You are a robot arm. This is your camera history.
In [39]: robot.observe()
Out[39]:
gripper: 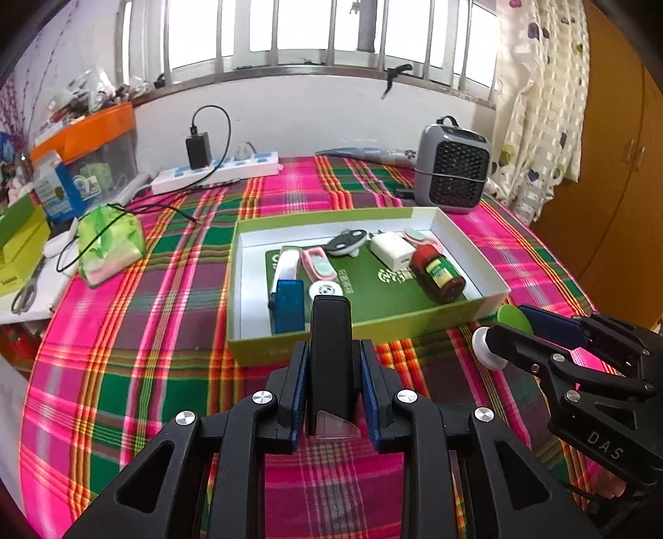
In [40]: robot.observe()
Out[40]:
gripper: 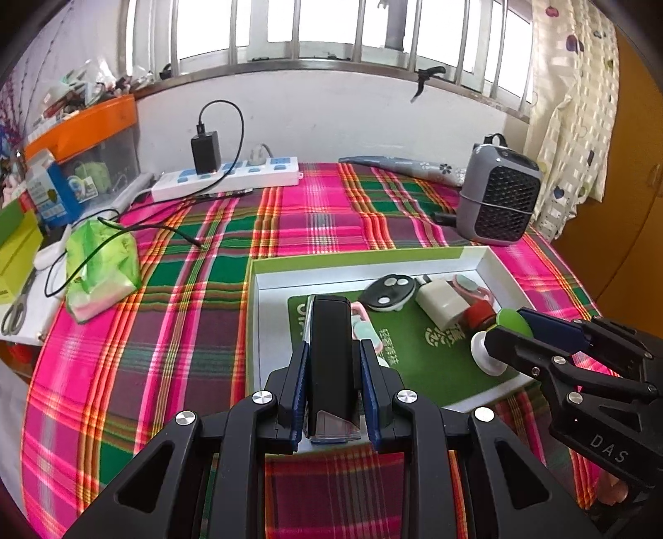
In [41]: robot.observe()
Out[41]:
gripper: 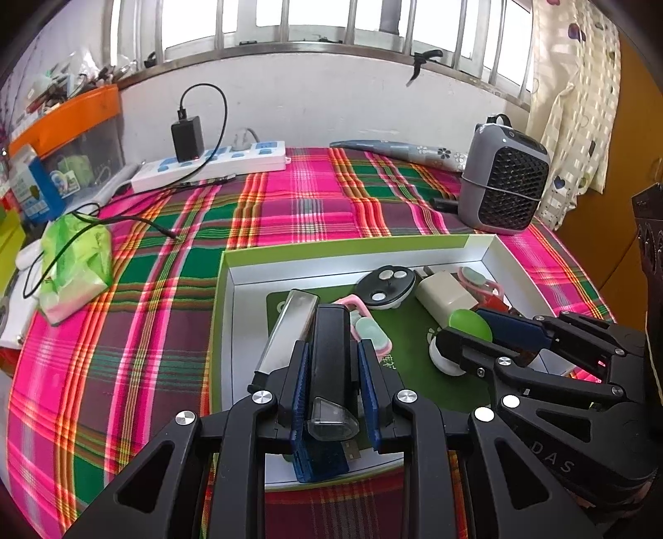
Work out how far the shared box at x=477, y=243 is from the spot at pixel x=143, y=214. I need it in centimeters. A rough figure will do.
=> 39 cm
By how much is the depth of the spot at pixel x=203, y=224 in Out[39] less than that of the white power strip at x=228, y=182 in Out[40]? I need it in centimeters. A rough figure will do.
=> 5 cm
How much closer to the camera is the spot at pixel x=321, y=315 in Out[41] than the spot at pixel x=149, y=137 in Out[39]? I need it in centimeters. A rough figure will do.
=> 34 cm
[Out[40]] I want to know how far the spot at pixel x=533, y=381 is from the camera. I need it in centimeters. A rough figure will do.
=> 16 cm
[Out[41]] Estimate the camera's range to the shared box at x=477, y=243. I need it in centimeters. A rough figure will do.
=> 21 cm
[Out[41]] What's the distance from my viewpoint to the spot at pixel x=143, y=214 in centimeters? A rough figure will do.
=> 26 cm
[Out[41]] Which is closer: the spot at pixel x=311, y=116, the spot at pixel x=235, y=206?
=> the spot at pixel x=235, y=206
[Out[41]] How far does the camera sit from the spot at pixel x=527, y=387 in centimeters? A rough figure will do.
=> 7 cm
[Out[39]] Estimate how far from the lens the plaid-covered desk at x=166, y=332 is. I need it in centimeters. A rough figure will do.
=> 19 cm
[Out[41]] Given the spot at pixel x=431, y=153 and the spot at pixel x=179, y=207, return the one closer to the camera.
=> the spot at pixel x=179, y=207
